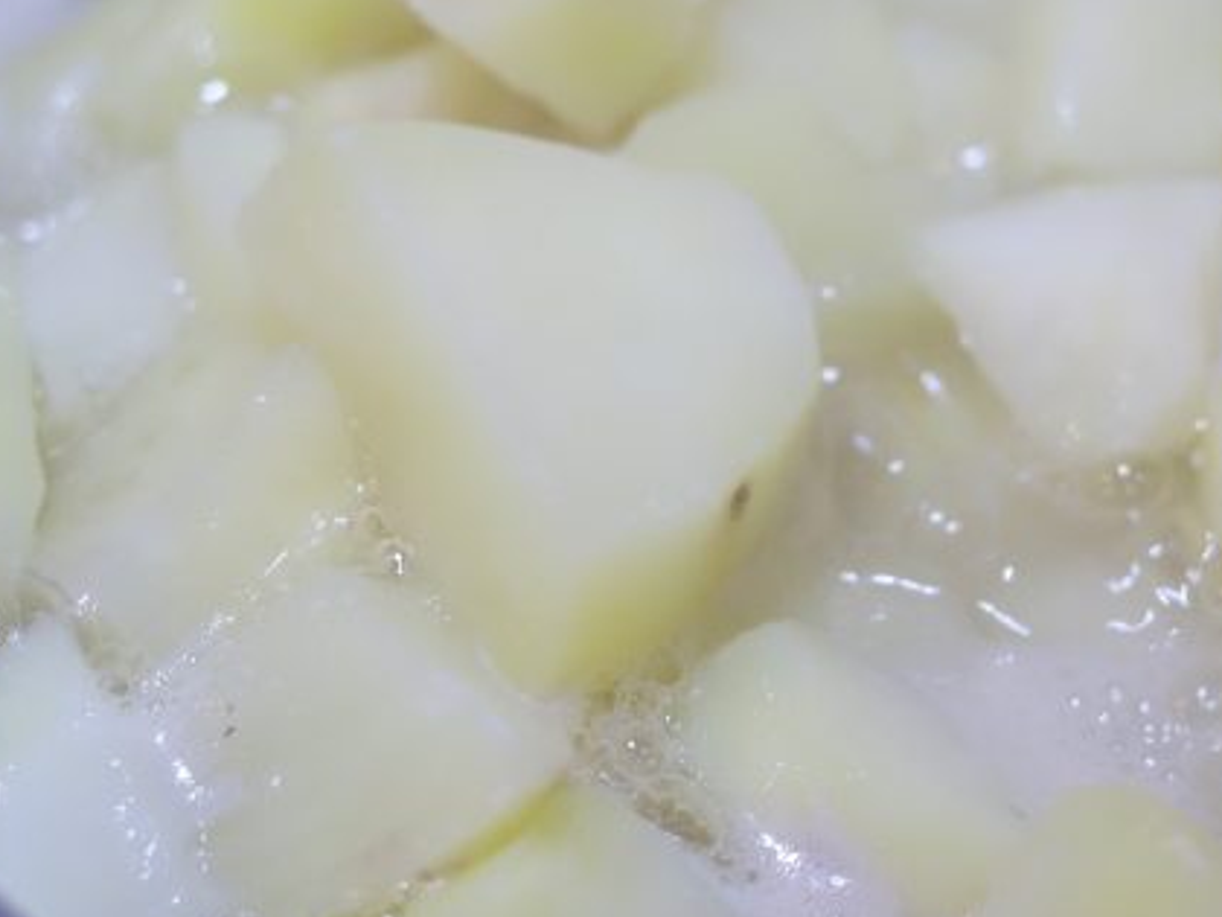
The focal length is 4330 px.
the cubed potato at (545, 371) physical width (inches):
1.6
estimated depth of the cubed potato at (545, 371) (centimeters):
36.1
